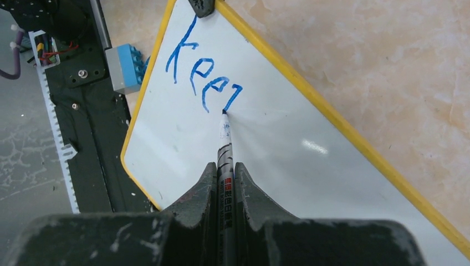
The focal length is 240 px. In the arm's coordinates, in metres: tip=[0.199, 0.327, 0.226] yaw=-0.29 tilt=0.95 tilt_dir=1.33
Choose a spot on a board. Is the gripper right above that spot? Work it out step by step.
Board: pixel (216, 70)
Going straight down, the gripper lands at: (241, 159)
Gap right in the picture: about -0.011 m
Gap up in the picture: about 0.069 m
Picture right, in the arm's axes = (cos(yaw), sin(yaw)) = (cos(-0.29), sin(-0.29)) = (0.958, -0.286)
Picture up, in the arm's axes = (-sin(yaw), cos(yaw)) = (0.286, 0.958)
Move = gap right * picture right + gap up * picture up = -0.011 * (0.958, -0.286) + 0.069 * (0.286, 0.958) = (0.009, 0.069) m
Goal = tip + move = (0.199, 0.327) + (0.009, 0.069) = (0.208, 0.396) m
Length of the move = sqrt(0.009^2 + 0.069^2) = 0.070 m
Lined up (within 0.02 m)? 0.070 >= 0.02, so no
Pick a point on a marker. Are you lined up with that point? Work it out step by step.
Marker: pixel (224, 175)
Going straight down, the gripper lands at: (241, 159)
Gap right in the picture: about 0.001 m
Gap up in the picture: about -0.002 m
Picture right, in the arm's axes = (cos(yaw), sin(yaw)) = (cos(-0.29), sin(-0.29)) = (0.958, -0.286)
Picture up, in the arm's axes = (-sin(yaw), cos(yaw)) = (0.286, 0.958)
Move = gap right * picture right + gap up * picture up = 0.001 * (0.958, -0.286) + (-0.002) * (0.286, 0.958) = (0.000, -0.002) m
Goal = tip + move = (0.199, 0.327) + (0.000, -0.002) = (0.199, 0.325) m
Length of the move = sqrt(0.000^2 + (-0.002)^2) = 0.002 m
Lined up (within 0.02 m)? 0.002 < 0.02, so yes
